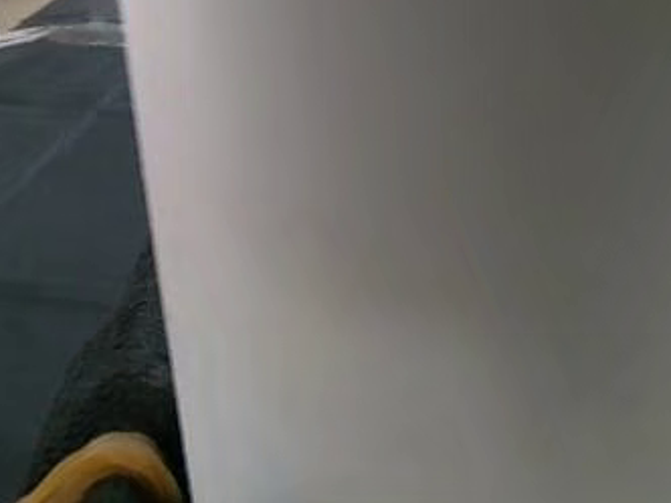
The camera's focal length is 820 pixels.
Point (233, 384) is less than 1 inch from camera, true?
nope
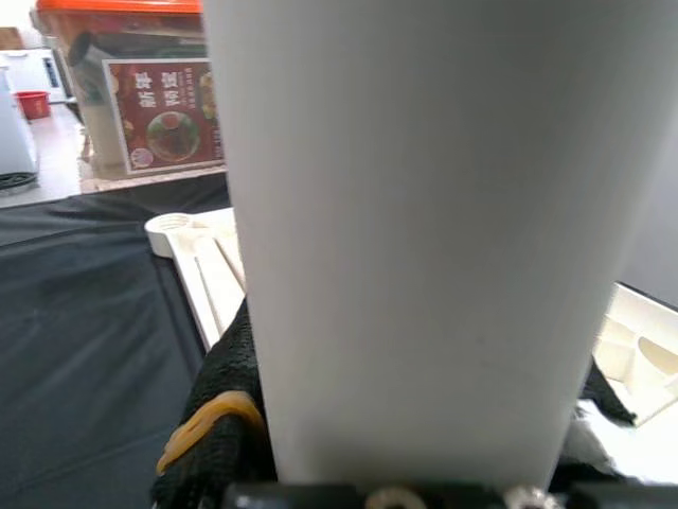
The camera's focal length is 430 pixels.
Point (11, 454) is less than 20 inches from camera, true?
yep
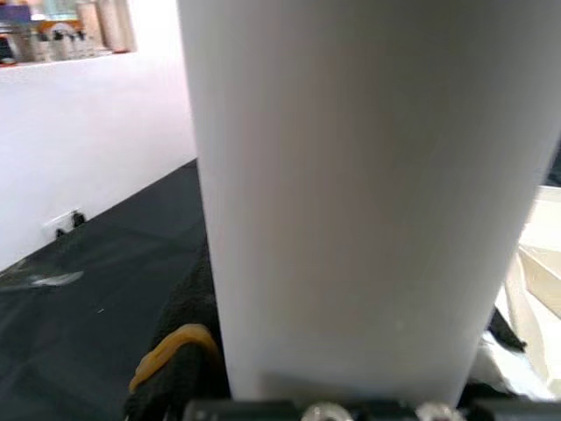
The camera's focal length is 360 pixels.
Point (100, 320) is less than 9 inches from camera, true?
nope
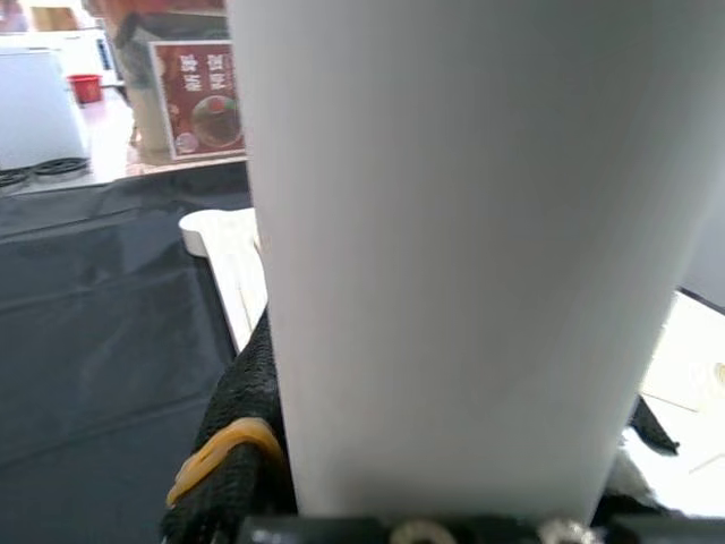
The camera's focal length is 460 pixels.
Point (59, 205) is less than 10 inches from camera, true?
nope
